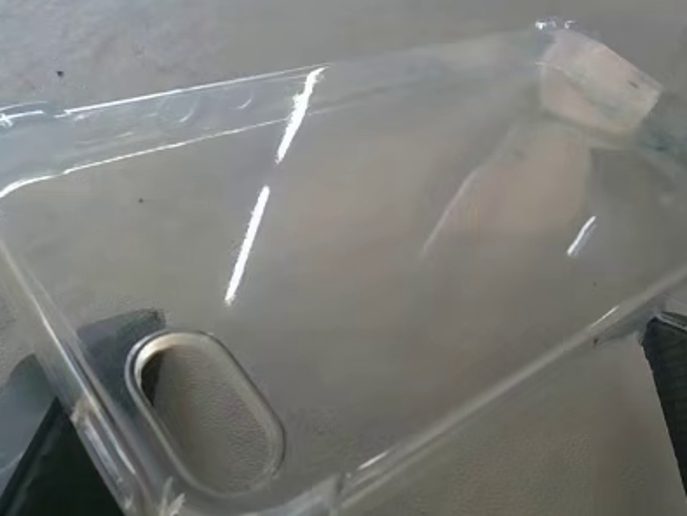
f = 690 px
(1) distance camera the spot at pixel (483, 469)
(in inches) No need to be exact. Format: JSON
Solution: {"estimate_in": 4}
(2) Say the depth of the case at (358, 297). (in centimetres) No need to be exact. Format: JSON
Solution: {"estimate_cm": 11}
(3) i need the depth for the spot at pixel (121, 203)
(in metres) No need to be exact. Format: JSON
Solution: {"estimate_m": 0.11}
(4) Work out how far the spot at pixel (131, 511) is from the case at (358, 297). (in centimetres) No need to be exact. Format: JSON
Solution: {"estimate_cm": 5}
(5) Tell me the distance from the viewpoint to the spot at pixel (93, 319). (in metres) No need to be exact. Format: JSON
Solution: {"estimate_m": 0.10}
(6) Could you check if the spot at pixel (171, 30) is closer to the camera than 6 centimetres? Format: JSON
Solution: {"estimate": false}
